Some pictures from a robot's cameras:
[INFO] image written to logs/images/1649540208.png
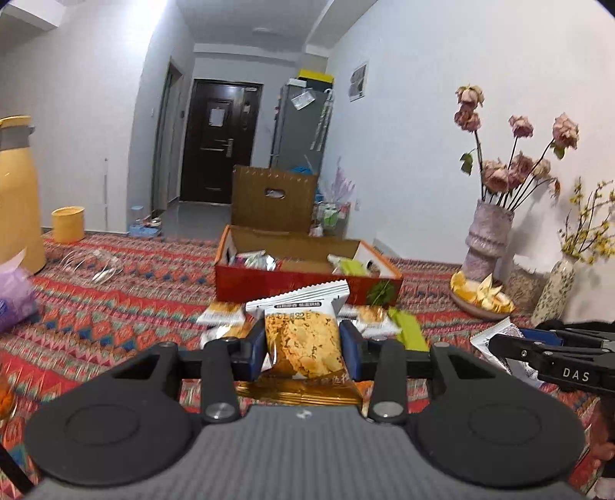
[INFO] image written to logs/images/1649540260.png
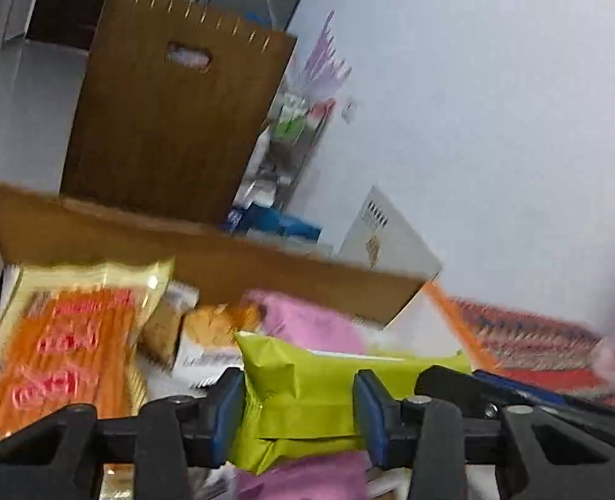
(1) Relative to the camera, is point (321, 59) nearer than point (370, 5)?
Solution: no
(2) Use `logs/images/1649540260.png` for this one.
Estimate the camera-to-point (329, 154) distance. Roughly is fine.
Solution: 6 feet
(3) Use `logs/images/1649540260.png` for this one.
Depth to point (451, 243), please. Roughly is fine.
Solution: 4 feet
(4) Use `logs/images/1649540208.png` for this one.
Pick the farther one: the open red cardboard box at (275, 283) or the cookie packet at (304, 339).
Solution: the open red cardboard box
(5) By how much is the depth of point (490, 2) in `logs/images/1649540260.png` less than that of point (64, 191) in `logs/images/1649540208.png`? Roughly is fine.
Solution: 3 feet
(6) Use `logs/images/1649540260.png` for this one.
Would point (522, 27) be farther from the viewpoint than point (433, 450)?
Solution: yes
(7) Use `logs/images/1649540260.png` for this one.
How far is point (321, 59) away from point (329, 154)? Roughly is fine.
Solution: 2 feet
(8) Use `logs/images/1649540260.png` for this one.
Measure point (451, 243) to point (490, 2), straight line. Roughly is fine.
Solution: 2 feet
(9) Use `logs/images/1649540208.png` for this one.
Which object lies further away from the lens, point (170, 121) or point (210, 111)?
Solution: point (210, 111)
